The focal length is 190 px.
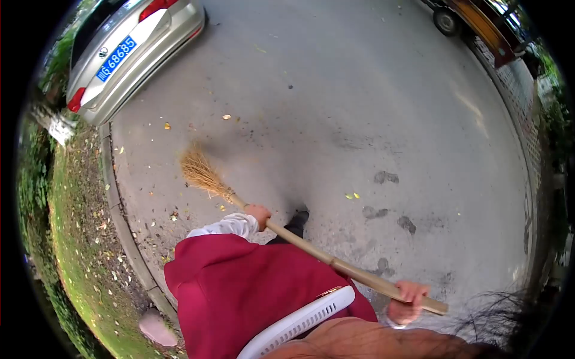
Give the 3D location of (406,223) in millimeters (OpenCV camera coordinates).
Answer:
(888, 326, 1290)

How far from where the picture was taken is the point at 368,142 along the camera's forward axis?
4.417 feet

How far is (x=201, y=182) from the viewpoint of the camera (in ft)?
3.29

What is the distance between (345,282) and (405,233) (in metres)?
1.25

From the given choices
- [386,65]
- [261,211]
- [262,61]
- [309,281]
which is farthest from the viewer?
[262,61]

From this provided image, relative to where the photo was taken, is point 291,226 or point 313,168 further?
point 313,168

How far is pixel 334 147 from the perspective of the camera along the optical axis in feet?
4.46

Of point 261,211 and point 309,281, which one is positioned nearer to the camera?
point 309,281

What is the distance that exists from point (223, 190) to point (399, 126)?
139.8cm

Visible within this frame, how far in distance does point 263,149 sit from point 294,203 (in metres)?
0.47

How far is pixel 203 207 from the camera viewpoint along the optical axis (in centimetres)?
137.1

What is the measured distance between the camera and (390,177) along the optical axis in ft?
4.36

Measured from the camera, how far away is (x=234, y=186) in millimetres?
1341

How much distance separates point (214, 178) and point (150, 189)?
44.33 inches

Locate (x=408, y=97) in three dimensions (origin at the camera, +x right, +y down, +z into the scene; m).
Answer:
(0.966, -0.746, 1.270)

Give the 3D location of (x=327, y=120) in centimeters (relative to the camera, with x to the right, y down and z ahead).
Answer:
(22.8, -48.9, 136.2)

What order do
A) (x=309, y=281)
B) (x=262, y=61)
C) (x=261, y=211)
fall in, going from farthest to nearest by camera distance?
(x=262, y=61) → (x=261, y=211) → (x=309, y=281)

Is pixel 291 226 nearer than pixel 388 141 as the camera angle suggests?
Yes

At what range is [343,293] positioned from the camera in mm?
194

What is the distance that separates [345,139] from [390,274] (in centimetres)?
119.4

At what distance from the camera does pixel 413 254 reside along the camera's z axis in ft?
4.16

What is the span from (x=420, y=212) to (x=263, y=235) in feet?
4.33

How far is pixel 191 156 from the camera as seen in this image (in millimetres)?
1162
